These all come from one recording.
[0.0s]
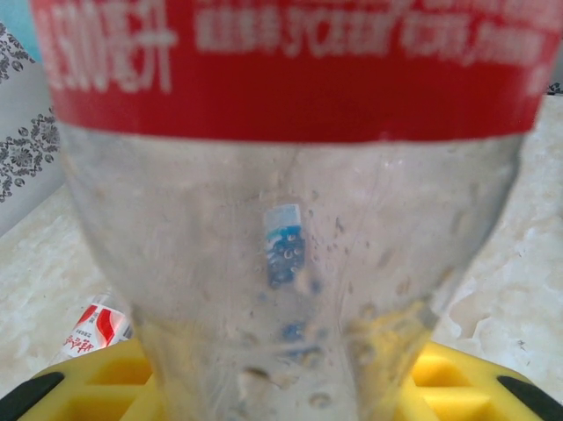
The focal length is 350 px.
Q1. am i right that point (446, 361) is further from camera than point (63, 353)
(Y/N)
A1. N

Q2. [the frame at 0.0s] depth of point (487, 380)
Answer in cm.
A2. around 6.2cm

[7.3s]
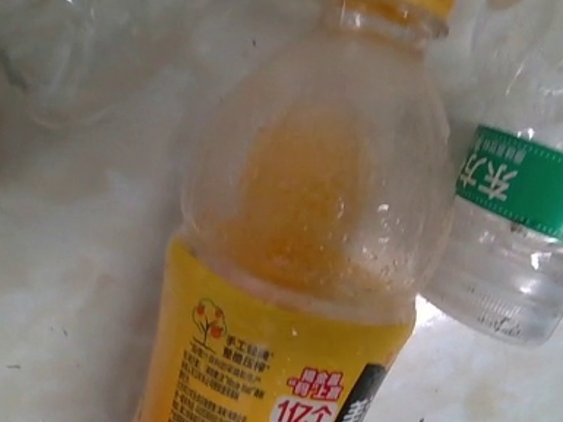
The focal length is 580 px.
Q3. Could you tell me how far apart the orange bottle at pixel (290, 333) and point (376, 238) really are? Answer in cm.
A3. around 2.8cm

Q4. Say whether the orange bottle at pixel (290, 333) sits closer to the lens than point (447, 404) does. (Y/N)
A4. Y

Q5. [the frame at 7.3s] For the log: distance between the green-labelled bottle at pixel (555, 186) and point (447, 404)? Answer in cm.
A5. around 8.9cm

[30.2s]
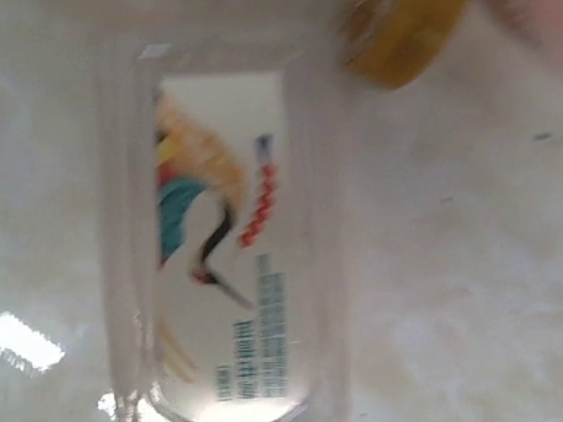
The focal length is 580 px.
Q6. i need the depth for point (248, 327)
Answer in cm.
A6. around 12.3cm

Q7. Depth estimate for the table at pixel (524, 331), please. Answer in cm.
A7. around 19.3cm

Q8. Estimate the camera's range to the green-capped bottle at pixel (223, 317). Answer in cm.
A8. around 12.3cm

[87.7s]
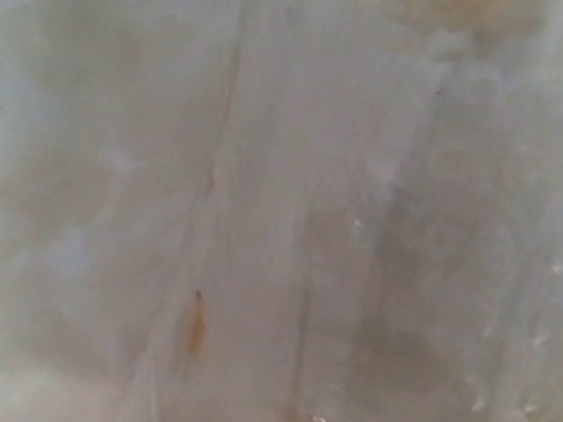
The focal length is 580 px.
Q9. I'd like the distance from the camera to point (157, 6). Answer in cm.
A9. around 11.2cm

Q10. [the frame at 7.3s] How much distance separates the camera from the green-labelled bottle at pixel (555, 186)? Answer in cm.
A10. around 13.3cm

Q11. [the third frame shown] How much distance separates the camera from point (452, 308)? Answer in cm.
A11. around 19.0cm

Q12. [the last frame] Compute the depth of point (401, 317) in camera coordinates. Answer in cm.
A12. around 9.8cm

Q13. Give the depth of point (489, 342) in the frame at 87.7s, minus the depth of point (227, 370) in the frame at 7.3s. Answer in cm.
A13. -2.5cm

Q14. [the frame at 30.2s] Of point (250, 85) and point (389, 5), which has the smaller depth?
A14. point (250, 85)

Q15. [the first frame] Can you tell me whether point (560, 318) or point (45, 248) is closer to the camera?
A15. point (560, 318)

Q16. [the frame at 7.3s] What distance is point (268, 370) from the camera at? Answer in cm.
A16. around 11.7cm

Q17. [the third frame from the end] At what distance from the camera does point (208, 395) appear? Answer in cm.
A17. around 12.2cm

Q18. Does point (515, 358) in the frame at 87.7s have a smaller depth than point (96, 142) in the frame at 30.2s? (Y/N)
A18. Y

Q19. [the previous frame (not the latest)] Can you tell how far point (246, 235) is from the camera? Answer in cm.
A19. around 12.2cm

